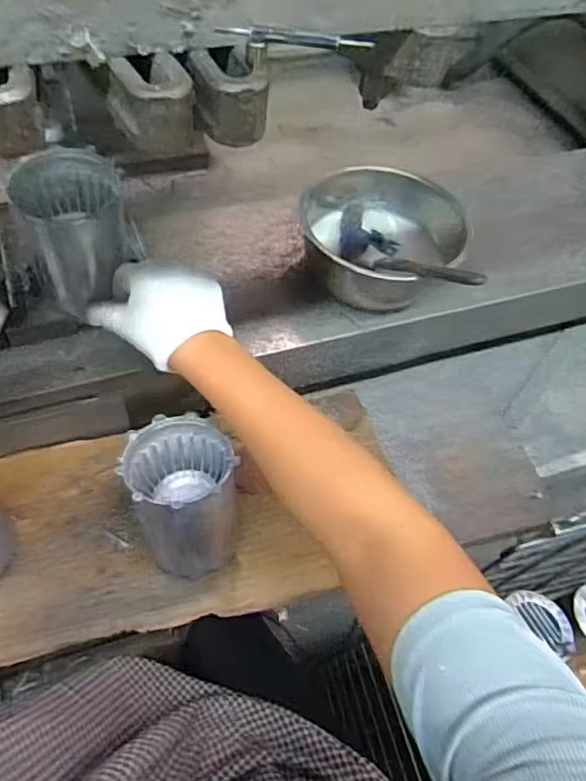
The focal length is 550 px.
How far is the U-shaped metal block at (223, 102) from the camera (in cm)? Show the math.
Endpoints: (236, 45), (236, 147)
Actual span ≈ 4.7 cm
Span in pixels = 147 - 45 = 102 px
Distance = focal length * actual span / span in pixels = 550 * 4.7 / 102 = 25.3 cm
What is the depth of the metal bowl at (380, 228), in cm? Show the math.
Endpoints: (307, 258), (465, 211)
Actual span ≈ 19.1 cm
Span in pixels = sqrt((465 - 307)^2 + (258 - 211)^2) = 165 px
Distance = focal length * actual span / span in pixels = 550 * 19.1 / 165 = 63.7 cm
